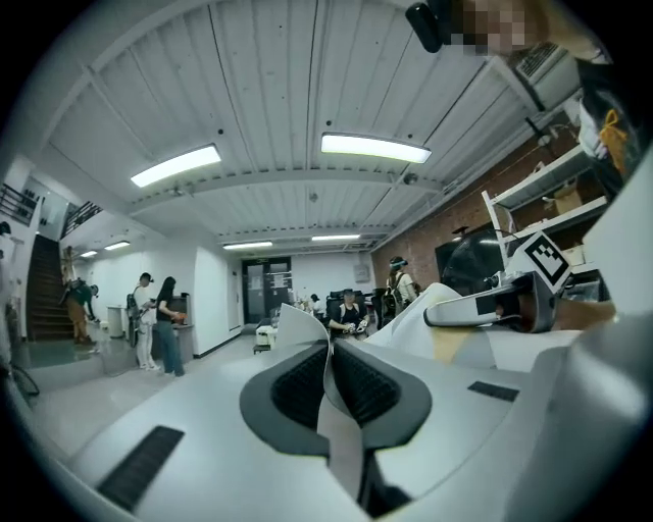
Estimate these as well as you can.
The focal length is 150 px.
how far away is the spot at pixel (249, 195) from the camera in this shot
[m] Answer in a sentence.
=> The camera is separated from the spot at pixel (249, 195) by 2.408 m.
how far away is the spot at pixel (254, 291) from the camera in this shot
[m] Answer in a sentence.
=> The camera is separated from the spot at pixel (254, 291) by 4.601 m.
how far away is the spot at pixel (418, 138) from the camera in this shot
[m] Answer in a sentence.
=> The camera is separated from the spot at pixel (418, 138) by 1.530 m.
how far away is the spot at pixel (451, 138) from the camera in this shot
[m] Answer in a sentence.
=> The camera is separated from the spot at pixel (451, 138) by 1.420 m.
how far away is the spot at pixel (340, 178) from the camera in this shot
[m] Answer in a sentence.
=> The camera is separated from the spot at pixel (340, 178) by 2.106 m.
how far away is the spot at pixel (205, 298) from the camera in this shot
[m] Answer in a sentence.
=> The camera is separated from the spot at pixel (205, 298) by 2.877 m.
